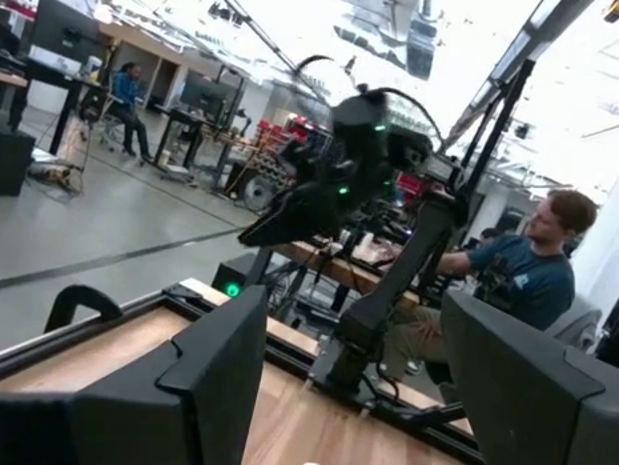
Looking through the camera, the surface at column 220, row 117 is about 5.47 meters away.
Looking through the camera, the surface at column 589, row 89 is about 4.35 meters away.
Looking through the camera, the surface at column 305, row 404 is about 0.71 meters away.
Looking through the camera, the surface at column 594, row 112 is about 4.48 meters away.
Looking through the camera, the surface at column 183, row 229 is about 4.49 meters away.
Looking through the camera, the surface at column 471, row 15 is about 4.08 meters away.
